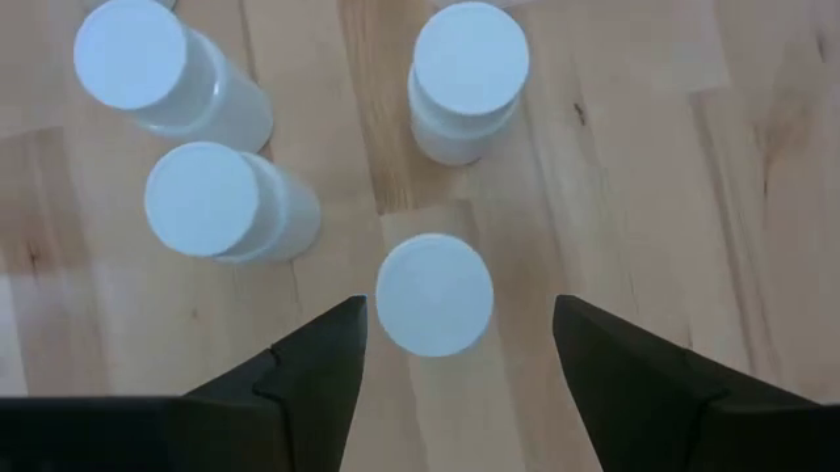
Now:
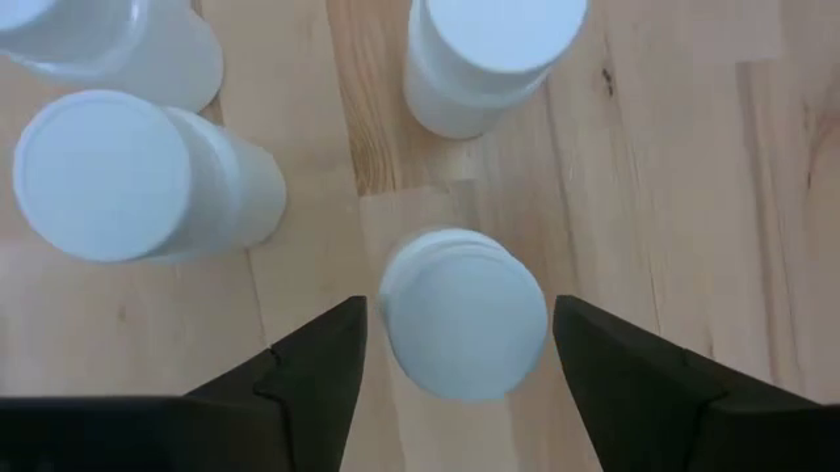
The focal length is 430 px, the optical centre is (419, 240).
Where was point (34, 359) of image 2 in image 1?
[129, 351]
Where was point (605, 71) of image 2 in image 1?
[577, 105]
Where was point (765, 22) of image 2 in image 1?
[712, 60]
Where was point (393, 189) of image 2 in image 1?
[405, 208]
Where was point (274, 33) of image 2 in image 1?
[311, 92]
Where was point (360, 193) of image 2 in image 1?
[379, 212]
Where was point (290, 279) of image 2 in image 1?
[325, 284]
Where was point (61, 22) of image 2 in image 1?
[176, 100]
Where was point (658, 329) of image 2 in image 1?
[639, 321]
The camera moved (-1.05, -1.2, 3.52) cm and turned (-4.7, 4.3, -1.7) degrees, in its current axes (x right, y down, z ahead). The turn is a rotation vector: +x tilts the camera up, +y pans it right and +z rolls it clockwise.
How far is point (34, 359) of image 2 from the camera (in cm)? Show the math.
In image 1: (129, 351)
Lens distortion: small
With the camera's turn undone = (129, 351) rotated by (4.7, -4.3, 1.7) degrees = (82, 310)
Disparity in y = 310 − 359 = -49 px
Pixels from centre = 310 − 240 = 70 px
Depth = (focal length × move down − pixels from centre × move ahead) ÷ disparity = (430 × (-1.2) − 70 × 3.52) ÷ (-49) = (-516 − 246.4) ÷ (-49) = -762.4 ÷ (-49) = 15.6 cm
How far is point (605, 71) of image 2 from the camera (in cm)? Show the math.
In image 1: (577, 105)
Lens distortion: small
With the camera's turn undone = (577, 105) rotated by (4.7, -4.3, 1.7) degrees = (550, 73)
Disparity in x = 550 − 605 = -55 px
Pixels from centre = 550 − 419 = 131 px
Depth = (focal length × move right − pixels from centre × move ahead) ÷ disparity = (430 × (-1.05) − 131 × 3.52) ÷ (-55) = (-451.5 − 461.12) ÷ (-55) = -912.62 ÷ (-55) = 16.6 cm
